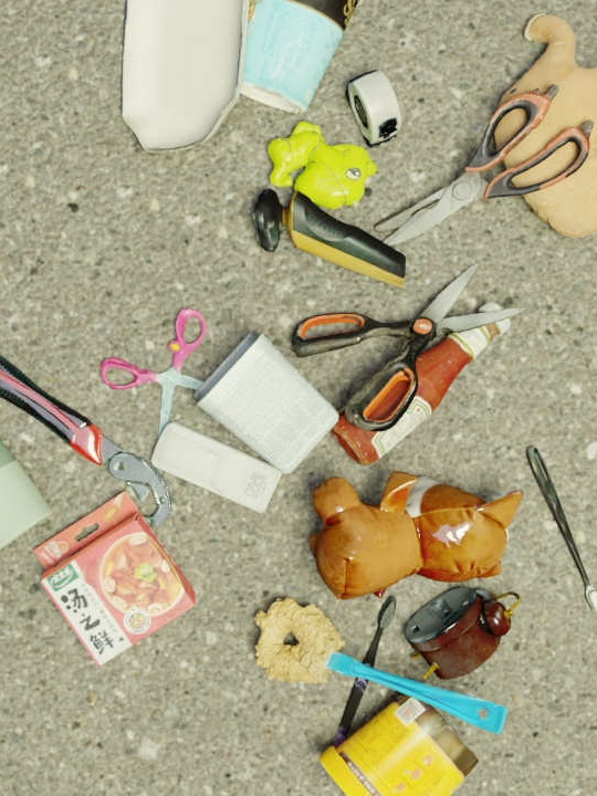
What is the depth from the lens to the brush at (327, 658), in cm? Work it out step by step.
Opposite edges: (255, 649), (507, 711)
Physical size parallel to the image plane ≈ 24.5 cm
Size in pixels = √((507 − 255)² + (711 − 649)²) = 260 px
Focal length ≈ 1010 px
Distance = focal length × physical size ÷ size in pixels = 1010 × 24.5 ÷ 260 = 95.2 cm
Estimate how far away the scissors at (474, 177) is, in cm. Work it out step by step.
Opposite edges: (374, 229), (590, 121)
Physical size parallel to the image plane ≈ 23.2 cm
Size in pixels = √((590 − 374)² + (229 − 121)²) = 241 px
Distance = focal length × physical size ÷ size in pixels = 1010 × 23.2 ÷ 241 = 97.2 cm
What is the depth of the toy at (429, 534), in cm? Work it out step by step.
Opposite edges: (309, 538), (514, 518)
Physical size parallel to the image plane ≈ 19.8 cm
Size in pixels = √((514 − 309)² + (538 − 518)²) = 206 px
Distance = focal length × physical size ÷ size in pixels = 1010 × 19.8 ÷ 206 = 97.1 cm
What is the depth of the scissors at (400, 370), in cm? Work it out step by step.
Opposite edges: (372, 431), (512, 308)
Physical size parallel to the image plane ≈ 18.0 cm
Size in pixels = √((512 − 372)² + (431 − 308)²) = 186 px
Distance = focal length × physical size ÷ size in pixels = 1010 × 18.0 ÷ 186 = 97.7 cm
